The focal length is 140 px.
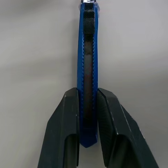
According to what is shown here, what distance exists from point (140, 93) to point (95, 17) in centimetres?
6.4

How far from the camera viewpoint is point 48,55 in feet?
0.360

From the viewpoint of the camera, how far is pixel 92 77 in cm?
9.5

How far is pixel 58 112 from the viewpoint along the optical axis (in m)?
0.068

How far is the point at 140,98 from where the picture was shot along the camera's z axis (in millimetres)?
98

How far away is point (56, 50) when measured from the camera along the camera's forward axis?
11.0 centimetres

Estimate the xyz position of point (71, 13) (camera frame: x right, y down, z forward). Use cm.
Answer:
(-1.1, -6.0, 11.7)

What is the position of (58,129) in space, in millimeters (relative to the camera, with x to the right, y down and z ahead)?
(-11, 20, 61)

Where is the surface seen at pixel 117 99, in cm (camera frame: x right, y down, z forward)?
(1.8, 0.8, 7.5)

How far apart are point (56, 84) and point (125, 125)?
6.0cm

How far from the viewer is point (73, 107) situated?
69 millimetres

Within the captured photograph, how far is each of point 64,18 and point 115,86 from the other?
71 mm

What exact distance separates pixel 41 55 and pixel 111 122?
3.03 inches

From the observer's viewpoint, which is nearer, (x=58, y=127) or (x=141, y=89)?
(x=58, y=127)

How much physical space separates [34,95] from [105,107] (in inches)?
2.24

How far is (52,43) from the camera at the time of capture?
112 millimetres

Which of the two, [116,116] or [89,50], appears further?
[89,50]

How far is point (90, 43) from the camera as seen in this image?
9.8 cm

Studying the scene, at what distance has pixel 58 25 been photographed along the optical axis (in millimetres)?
115

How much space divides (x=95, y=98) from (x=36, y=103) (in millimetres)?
44

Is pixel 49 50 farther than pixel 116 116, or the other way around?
pixel 49 50
